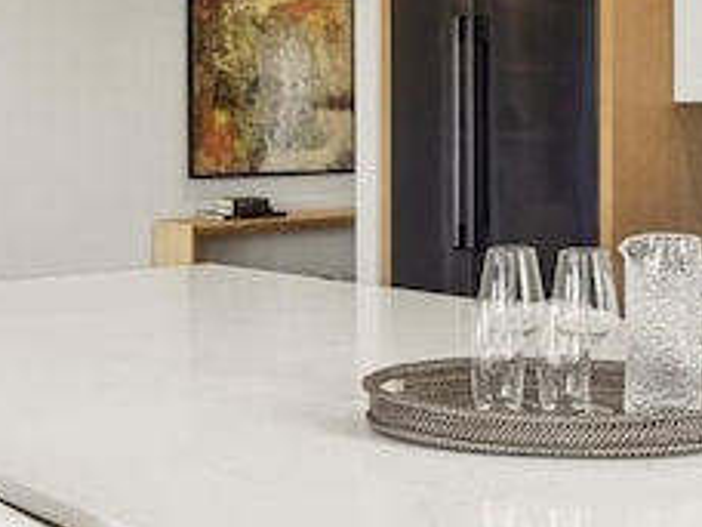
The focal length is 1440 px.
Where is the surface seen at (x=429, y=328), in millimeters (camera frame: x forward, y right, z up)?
(2442, 134, -108)

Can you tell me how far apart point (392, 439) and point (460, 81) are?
280cm

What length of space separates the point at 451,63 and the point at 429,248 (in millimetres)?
584

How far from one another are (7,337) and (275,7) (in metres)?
4.36

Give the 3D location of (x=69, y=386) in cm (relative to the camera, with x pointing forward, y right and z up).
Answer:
(200, -37, -16)

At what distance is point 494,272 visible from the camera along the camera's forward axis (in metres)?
1.60

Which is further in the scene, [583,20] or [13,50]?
[13,50]

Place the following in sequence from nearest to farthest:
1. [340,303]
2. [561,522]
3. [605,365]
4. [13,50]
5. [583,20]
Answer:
[561,522] < [605,365] < [340,303] < [583,20] < [13,50]

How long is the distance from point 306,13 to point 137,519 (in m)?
5.57

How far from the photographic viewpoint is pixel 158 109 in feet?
20.8

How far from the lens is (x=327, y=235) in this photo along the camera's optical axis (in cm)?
664

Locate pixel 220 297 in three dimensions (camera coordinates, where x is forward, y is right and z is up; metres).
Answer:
(2.94, -0.26, -0.06)

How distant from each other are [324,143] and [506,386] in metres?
5.24

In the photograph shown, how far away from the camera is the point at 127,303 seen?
2879mm

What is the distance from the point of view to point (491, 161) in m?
4.26

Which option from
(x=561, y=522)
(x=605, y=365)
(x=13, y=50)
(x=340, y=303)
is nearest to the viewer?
(x=561, y=522)

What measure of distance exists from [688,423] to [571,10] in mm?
2635

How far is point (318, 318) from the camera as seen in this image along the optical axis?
2606mm

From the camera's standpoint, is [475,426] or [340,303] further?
[340,303]

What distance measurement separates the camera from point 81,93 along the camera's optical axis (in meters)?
6.12

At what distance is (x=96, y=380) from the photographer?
6.71ft

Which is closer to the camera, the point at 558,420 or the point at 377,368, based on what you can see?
the point at 558,420

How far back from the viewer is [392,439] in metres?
1.62
